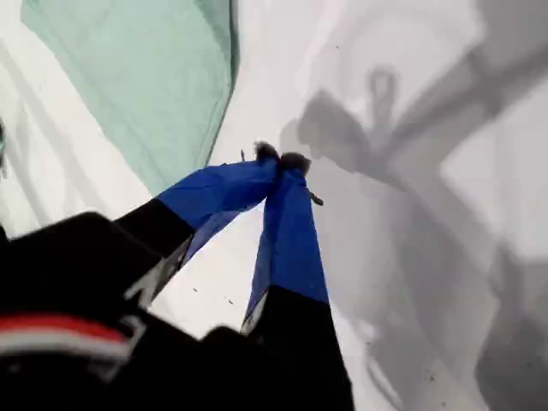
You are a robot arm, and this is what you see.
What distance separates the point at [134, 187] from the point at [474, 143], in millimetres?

My estimate is 247 millimetres.

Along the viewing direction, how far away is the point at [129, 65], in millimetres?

277 millimetres, roughly.

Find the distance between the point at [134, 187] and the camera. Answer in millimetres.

The point at [134, 187] sits about 319 millimetres away.

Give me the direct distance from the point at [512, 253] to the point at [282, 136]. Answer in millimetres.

109 millimetres or so.

